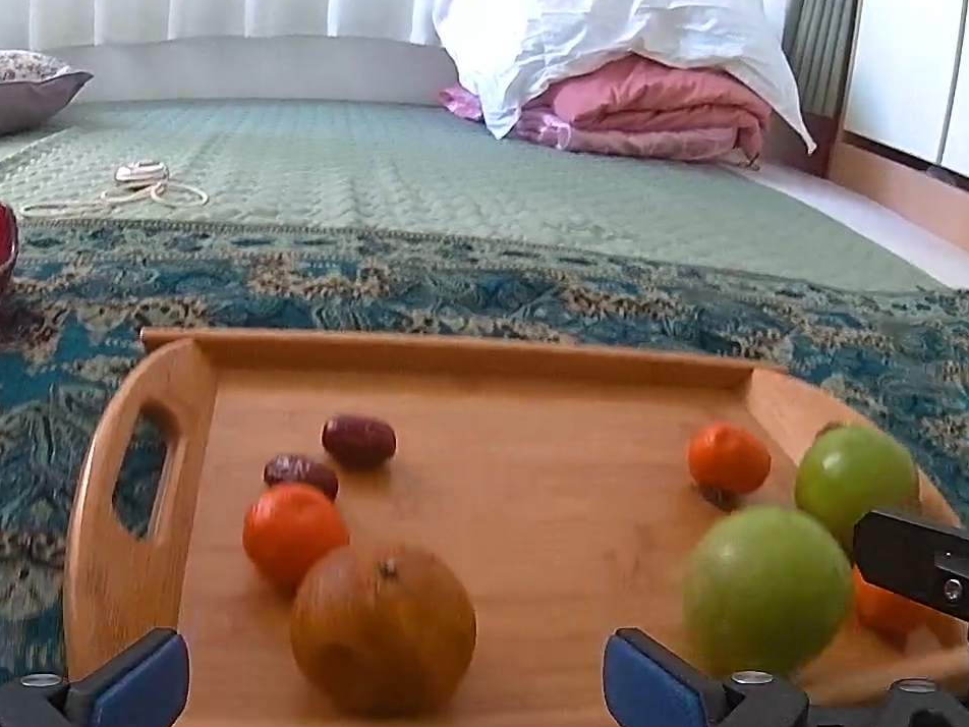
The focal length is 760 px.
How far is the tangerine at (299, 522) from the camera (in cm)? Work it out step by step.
Real size ~ 3.2 cm
Endpoints: (253, 563), (327, 499)
Size in the image = sqrt((327 - 253)**2 + (563 - 499)**2) = 98 px
Distance = focal length * real size / size in the image = 760 * 3.2 / 98 = 24.8 cm
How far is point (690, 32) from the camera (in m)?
1.23
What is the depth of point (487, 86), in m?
1.28
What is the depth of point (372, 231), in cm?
63.9
